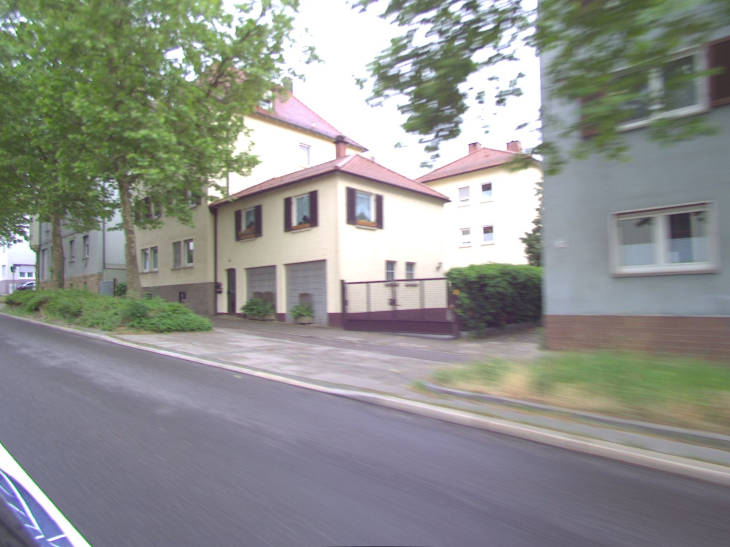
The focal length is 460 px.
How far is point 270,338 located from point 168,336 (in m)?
2.75

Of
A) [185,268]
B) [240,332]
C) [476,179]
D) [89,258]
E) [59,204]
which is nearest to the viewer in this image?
[240,332]

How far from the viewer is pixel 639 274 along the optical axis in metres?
9.56

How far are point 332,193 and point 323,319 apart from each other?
460 cm

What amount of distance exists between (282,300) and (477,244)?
15.8 m

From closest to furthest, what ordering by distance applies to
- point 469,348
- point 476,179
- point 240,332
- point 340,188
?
point 469,348 < point 240,332 < point 340,188 < point 476,179

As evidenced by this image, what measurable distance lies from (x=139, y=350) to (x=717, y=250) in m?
12.1

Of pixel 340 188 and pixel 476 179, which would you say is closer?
pixel 340 188

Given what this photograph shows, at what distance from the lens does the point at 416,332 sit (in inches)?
556

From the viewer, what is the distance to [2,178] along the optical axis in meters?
20.9

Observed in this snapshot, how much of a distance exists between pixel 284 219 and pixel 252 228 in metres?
2.58

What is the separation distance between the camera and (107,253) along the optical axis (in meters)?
33.1

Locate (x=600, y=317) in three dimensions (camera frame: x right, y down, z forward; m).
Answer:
(5.31, 0.97, 10.06)

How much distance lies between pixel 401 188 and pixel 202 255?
412 inches

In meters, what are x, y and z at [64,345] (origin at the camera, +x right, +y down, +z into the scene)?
(-7.19, 1.68, 11.16)

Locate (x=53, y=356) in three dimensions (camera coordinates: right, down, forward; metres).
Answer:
(-6.31, 1.63, 9.47)

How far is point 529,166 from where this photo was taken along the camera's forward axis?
7.15 meters

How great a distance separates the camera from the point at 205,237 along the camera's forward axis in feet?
73.6

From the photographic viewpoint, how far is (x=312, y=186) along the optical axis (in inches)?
693

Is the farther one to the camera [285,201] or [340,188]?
[285,201]

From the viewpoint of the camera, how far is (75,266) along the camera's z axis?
36251mm

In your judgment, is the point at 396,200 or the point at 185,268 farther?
the point at 185,268

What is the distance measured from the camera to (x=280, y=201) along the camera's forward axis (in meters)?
19.0
